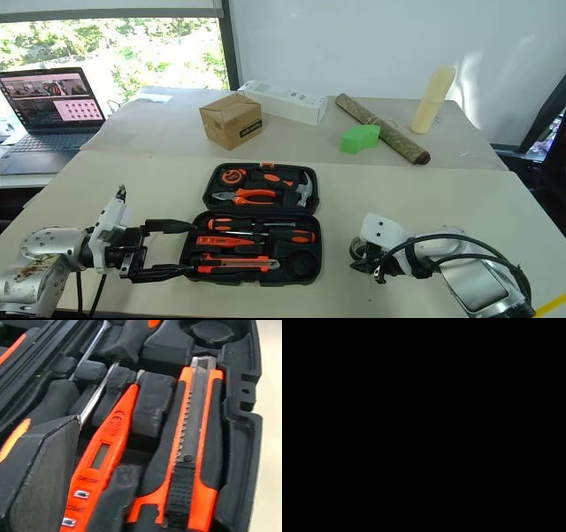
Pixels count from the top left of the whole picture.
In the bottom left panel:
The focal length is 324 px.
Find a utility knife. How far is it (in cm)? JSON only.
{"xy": [187, 451], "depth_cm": 17.1}
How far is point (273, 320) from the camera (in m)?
0.309
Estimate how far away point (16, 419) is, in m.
0.181
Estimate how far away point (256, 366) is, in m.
0.217
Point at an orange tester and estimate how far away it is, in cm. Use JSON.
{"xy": [102, 468], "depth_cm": 16.4}
